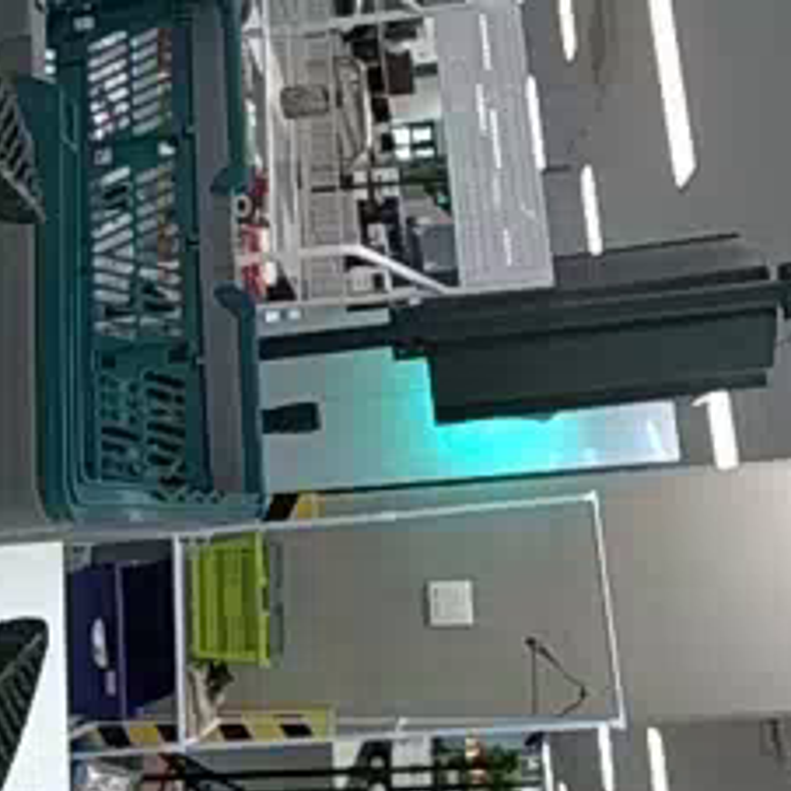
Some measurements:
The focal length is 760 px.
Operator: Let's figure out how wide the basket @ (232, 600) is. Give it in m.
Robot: It measures about 0.224 metres.
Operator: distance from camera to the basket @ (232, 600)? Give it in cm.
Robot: Somewhere near 200.2 centimetres.
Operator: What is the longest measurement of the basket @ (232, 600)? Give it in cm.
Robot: That's around 31.6 centimetres.
